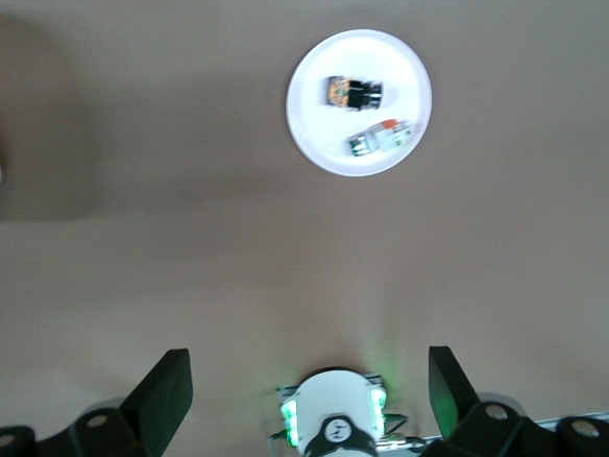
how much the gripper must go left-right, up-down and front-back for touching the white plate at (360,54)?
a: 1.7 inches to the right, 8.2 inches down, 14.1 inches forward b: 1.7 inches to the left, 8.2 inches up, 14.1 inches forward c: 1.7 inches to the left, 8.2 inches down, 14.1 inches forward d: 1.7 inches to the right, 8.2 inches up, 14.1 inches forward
d
